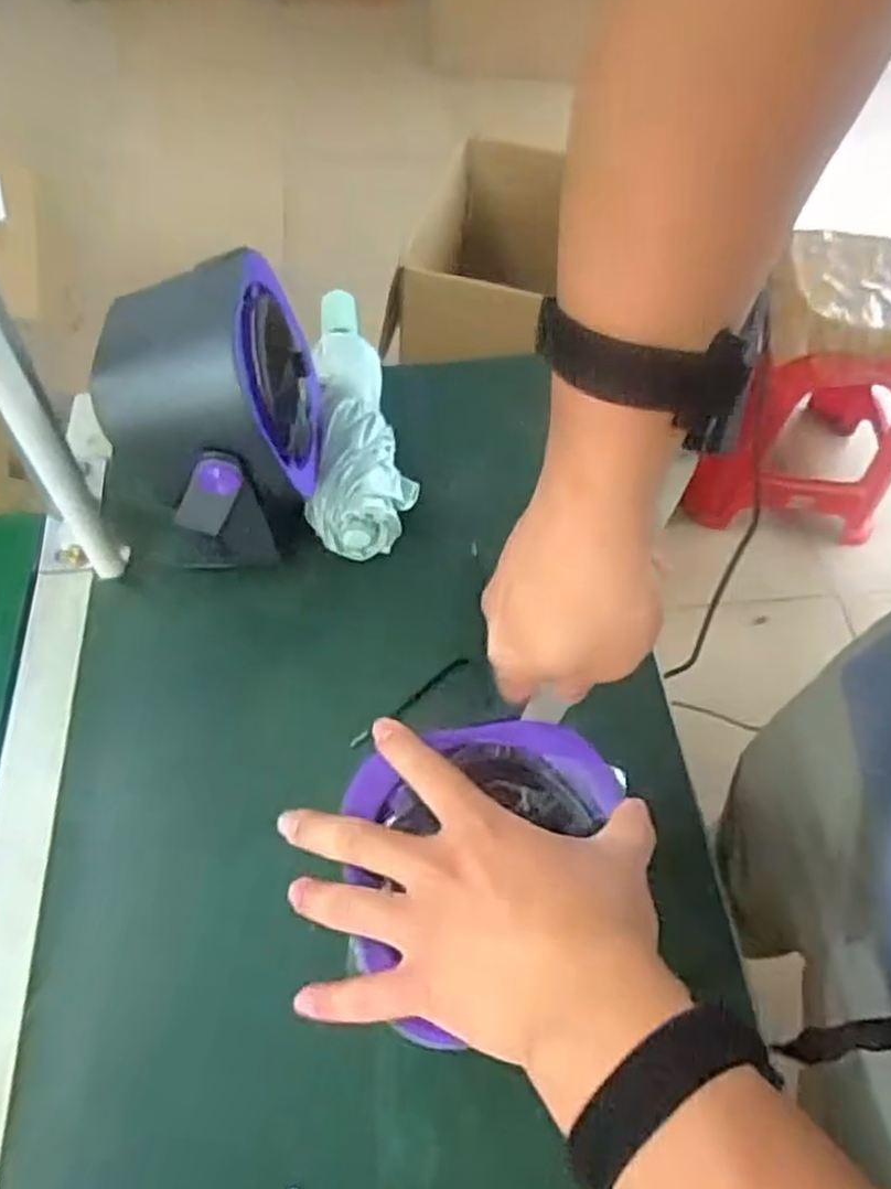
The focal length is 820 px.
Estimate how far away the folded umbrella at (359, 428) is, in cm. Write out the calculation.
Opposite edges: (351, 294), (337, 556)
Real size ≈ 21.4 cm
Size in pixels = sqrt((351 - 337)^2 + (556 - 294)^2) = 262 px
Distance = focal length * real size / size in pixels = 820 * 21.4 / 262 = 67.0 cm
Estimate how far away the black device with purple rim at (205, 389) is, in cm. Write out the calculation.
Opposite edges: (218, 255), (218, 568)
Real size ≈ 21.7 cm
Size in pixels = 568 - 255 = 313 px
Distance = focal length * real size / size in pixels = 820 * 21.7 / 313 = 56.8 cm
